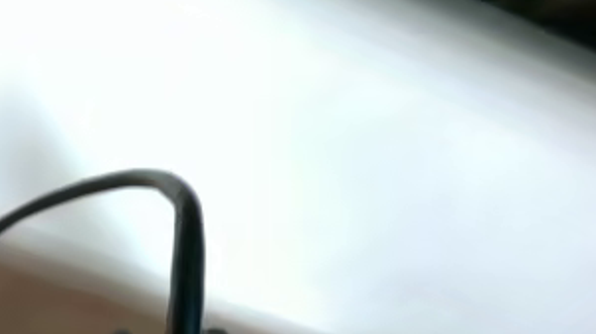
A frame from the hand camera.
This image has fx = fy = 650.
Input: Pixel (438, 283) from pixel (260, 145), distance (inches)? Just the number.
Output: 9.1
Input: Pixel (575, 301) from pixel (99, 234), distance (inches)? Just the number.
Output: 17.4
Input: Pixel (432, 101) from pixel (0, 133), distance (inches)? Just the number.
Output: 13.5
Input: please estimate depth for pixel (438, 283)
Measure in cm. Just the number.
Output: 63.7
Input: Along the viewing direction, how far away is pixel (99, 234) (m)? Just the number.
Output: 0.586
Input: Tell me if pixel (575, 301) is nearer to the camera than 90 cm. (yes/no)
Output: yes
